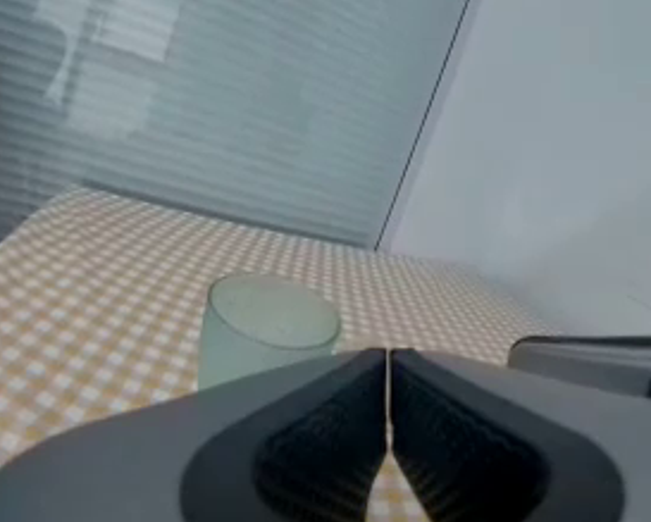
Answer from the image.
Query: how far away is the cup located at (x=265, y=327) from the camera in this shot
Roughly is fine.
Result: 22 centimetres.
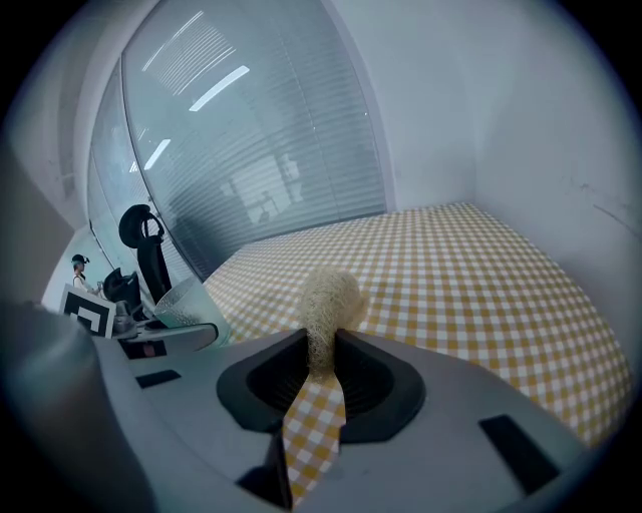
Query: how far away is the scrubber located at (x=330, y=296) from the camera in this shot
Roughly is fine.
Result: 12 centimetres.
